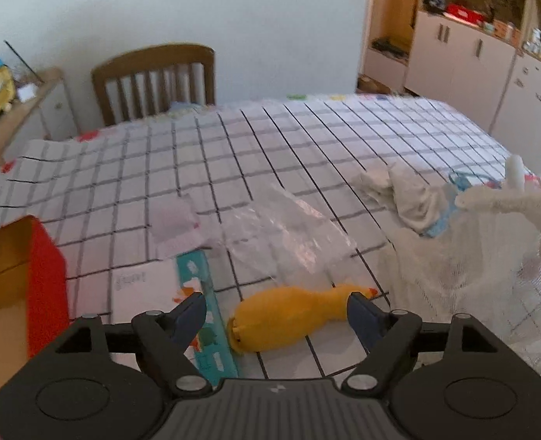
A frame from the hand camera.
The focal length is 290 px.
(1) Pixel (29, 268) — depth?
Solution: 0.164 m, roughly.
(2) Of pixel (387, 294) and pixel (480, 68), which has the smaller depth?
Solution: The closer one is pixel (387, 294).
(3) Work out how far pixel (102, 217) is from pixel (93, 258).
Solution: Straight line: 0.059 m.
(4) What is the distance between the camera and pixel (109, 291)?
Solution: Its depth is about 0.227 m.
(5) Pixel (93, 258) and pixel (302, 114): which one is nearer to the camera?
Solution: Pixel (93, 258) is closer.
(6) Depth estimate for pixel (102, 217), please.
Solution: Maybe 0.291 m.
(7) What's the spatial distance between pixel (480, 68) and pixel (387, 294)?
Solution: About 2.264 m apart.
